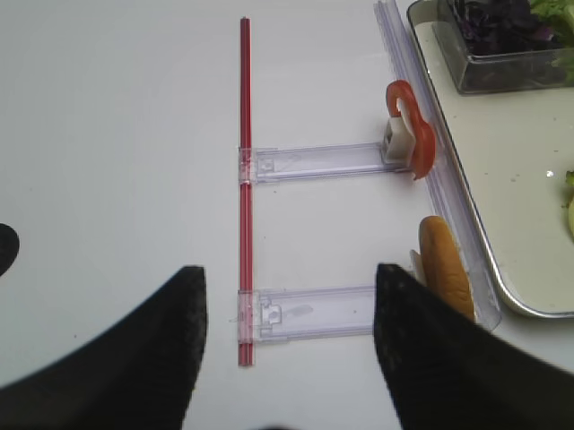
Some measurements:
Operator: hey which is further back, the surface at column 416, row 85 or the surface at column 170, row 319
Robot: surface at column 416, row 85
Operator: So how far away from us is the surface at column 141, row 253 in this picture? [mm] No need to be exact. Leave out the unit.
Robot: 366
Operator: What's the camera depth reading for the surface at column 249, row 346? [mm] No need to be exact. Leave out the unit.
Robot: 320
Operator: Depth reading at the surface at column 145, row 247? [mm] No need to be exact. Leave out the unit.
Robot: 368
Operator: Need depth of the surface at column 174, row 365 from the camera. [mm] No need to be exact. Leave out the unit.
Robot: 92
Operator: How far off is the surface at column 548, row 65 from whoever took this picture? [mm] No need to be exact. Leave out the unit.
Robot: 420
